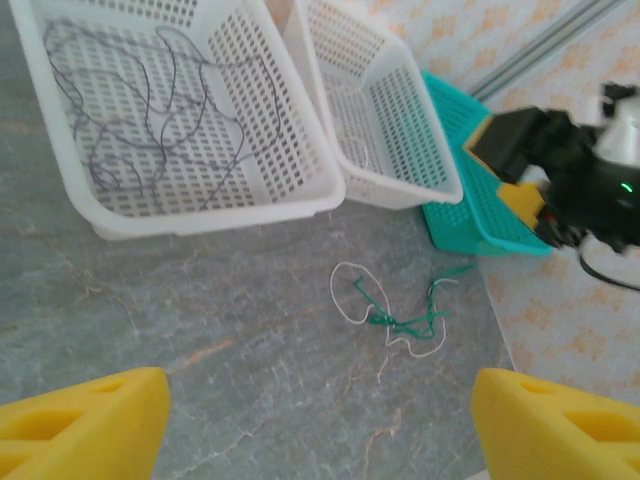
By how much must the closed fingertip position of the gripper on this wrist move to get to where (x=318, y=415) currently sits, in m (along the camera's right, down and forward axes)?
(0.002, 0.148, 0.317)

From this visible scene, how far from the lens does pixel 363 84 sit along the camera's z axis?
2.423ft

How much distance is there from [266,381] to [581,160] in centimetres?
33.9

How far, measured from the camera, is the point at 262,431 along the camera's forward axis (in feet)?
1.207

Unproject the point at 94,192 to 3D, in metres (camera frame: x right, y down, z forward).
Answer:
(-0.202, -0.044, 0.358)

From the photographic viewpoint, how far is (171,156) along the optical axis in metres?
0.424

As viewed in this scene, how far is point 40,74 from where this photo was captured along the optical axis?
0.880 feet

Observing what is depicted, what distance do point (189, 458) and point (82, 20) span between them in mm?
460

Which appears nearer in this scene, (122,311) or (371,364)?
(122,311)

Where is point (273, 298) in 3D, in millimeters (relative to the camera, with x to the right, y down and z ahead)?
(-46, 64, 437)

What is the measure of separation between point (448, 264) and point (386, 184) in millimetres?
281

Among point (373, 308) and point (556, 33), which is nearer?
point (373, 308)

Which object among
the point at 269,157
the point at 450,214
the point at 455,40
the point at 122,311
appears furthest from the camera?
the point at 455,40

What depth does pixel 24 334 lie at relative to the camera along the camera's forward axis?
29.0 centimetres

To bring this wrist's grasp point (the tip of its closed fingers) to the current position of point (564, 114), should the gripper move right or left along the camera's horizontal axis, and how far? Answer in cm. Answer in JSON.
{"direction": "right", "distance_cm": 18.8}

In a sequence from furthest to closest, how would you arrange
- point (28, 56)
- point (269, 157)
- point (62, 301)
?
1. point (269, 157)
2. point (62, 301)
3. point (28, 56)

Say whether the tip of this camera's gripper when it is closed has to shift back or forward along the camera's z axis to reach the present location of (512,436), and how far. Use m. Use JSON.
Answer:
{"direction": "back", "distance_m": 0.017}

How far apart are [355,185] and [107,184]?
0.284 m

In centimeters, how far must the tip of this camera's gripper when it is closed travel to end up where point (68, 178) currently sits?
23.6

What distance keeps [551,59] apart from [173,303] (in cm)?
83.4

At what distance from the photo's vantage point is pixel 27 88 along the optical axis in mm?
366

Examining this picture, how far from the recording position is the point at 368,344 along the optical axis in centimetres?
49.5

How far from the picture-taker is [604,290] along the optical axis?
0.668 m

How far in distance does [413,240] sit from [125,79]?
0.469 m

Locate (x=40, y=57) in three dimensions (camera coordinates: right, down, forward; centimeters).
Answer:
(-19.2, -12.8, 27.3)

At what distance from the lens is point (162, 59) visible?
0.474m
